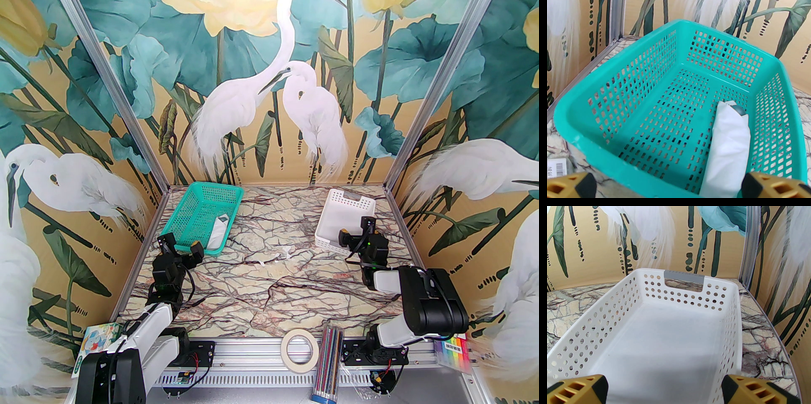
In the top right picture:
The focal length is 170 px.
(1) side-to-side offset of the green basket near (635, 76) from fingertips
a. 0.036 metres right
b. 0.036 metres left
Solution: b.
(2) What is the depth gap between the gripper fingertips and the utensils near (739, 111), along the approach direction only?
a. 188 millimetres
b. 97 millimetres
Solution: a.
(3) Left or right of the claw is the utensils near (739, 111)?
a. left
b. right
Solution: b.
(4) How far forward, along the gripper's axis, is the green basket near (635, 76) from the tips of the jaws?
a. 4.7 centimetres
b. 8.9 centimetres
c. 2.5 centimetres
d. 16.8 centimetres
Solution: d.
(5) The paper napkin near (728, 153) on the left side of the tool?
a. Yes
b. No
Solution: b.
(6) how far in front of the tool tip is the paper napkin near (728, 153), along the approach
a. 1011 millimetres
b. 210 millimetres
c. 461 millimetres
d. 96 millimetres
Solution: d.
